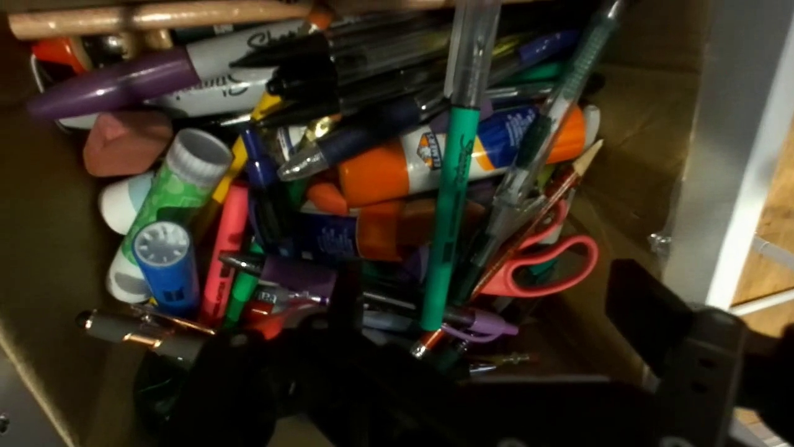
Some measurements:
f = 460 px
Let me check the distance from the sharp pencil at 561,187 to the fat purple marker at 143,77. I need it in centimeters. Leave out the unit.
16.9
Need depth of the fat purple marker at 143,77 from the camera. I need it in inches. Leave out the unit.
5.7
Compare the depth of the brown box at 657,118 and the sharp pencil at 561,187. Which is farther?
sharp pencil
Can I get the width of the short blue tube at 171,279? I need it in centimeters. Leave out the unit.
1.7
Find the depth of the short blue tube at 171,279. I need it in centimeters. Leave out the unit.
15.6
